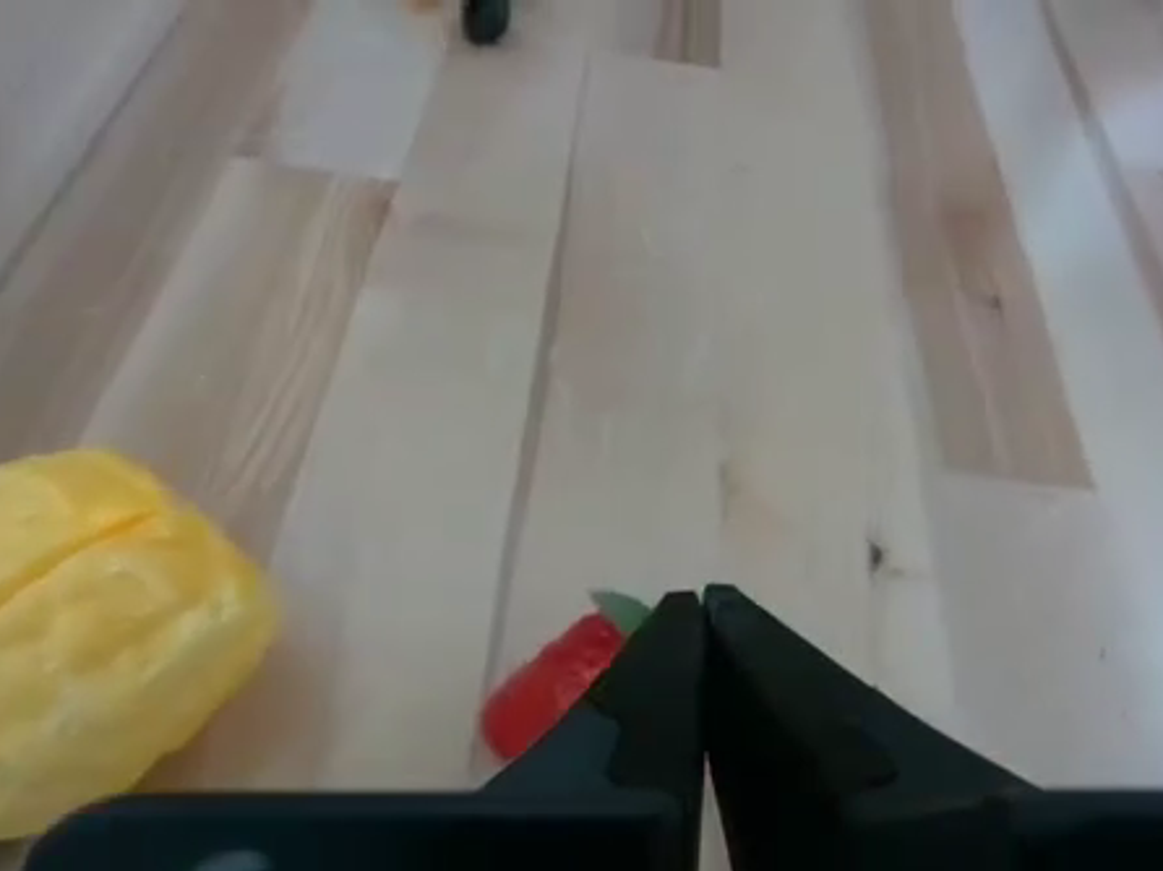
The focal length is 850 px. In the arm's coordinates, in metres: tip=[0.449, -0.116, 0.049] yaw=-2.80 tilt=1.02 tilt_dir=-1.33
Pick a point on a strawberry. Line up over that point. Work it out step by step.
Strawberry: pixel (543, 689)
Spot straight below the gripper: (633, 755)
Gap right in the image ≈ -0.017 m
Gap up in the image ≈ 0.006 m
Image right, in the arm's axes = (cos(yaw), sin(yaw)) = (cos(-2.80), sin(-2.80)) = (-0.942, -0.335)
Image up, in the arm's axes = (-sin(yaw), cos(yaw)) = (0.335, -0.942)
Move = gap right * image right + gap up * image up = -0.017 * (-0.942, -0.335) + 0.006 * (0.335, -0.942) = (0.018, 0.000) m
Goal = tip + move = (0.449, -0.116) + (0.018, 0.000) = (0.467, -0.116) m
Distance to move = sqrt(0.018^2 + 0.000^2) = 0.018 m
Already lined up (within 0.02 m)? 0.018 < 0.02, so yes
